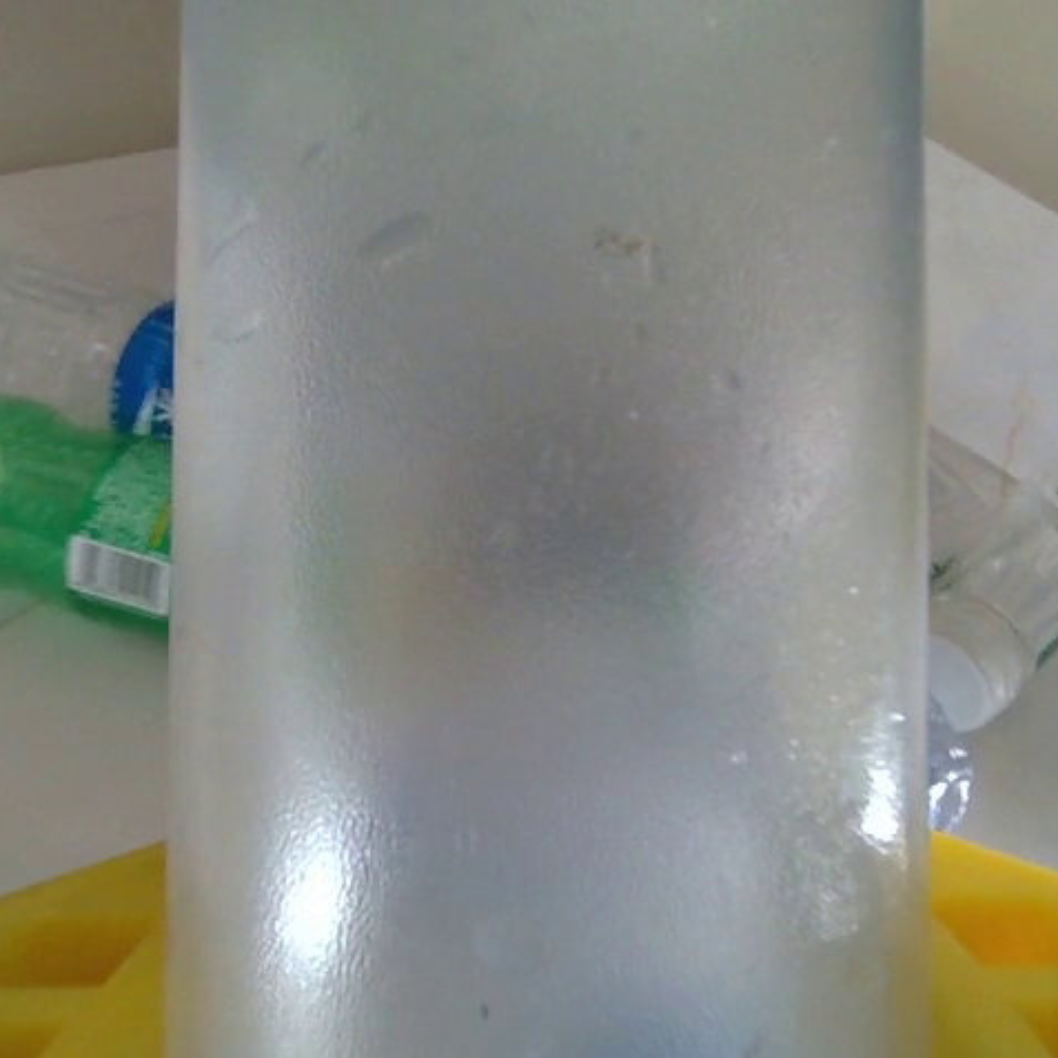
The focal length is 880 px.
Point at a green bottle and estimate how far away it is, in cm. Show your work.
Location: (47, 506)
Edges: (14, 586), (54, 411)
Size in the image = √((54 - 14)² + (586 - 411)²) = 180 px
Actual size ≈ 5.6 cm
Distance from the camera = focal length × actual size / size in the image = 880 × 5.6 / 180 = 27.4 cm
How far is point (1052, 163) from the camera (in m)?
0.64
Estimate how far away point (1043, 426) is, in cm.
42.2
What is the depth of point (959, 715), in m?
0.28
